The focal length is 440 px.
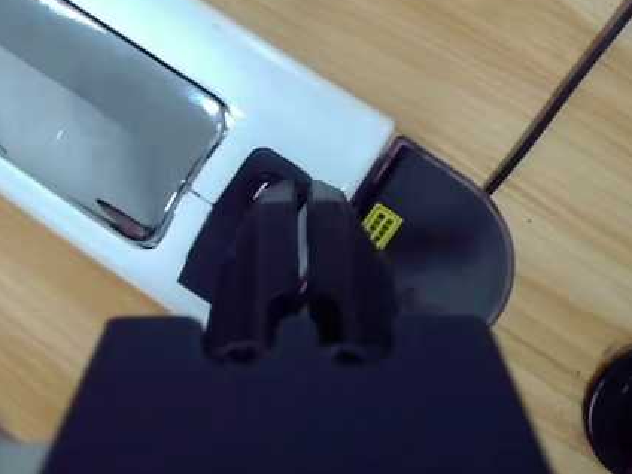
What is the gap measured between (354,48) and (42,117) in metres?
0.25

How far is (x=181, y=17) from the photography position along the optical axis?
0.440 feet

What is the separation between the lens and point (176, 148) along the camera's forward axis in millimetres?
124

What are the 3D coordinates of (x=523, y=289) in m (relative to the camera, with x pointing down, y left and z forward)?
(0.039, -0.154, 0.339)

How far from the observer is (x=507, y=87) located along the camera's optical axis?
0.32 metres

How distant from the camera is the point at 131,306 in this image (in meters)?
0.37

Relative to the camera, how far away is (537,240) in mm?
334

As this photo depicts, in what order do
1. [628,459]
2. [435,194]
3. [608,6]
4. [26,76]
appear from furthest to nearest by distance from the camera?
[628,459] > [608,6] > [435,194] > [26,76]

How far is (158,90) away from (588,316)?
0.34 m

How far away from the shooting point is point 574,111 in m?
0.32

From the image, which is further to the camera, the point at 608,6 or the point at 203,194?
the point at 608,6

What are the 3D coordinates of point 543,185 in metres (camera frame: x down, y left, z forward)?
(-0.038, -0.165, 0.328)

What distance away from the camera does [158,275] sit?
13.4 cm

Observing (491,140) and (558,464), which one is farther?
(558,464)

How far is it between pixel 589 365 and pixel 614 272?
7.2 cm

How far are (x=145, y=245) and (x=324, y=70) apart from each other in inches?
9.61

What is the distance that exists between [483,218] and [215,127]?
10.6 centimetres

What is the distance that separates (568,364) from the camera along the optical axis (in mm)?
344

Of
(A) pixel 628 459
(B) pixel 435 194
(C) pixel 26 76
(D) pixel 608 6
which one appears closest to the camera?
(C) pixel 26 76

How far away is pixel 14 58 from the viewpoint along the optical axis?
12.3 cm

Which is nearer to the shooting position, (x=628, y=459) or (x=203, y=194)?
(x=203, y=194)

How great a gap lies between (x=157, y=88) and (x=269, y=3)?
24.3cm

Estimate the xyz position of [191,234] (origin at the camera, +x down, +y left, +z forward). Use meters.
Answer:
(-0.001, 0.036, 0.127)
